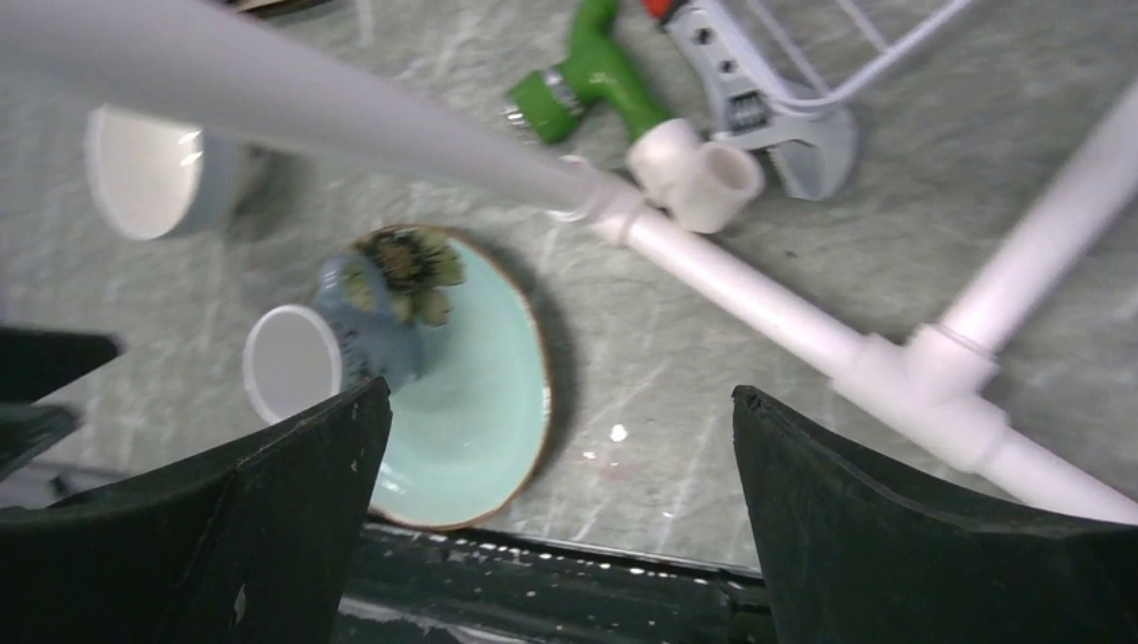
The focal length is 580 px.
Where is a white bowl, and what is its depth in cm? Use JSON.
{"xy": [172, 175], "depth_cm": 44.2}
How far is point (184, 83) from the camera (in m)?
0.108
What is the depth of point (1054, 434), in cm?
26.4
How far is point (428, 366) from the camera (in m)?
0.396
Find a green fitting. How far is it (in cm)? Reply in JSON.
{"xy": [595, 77], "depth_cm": 31.1}
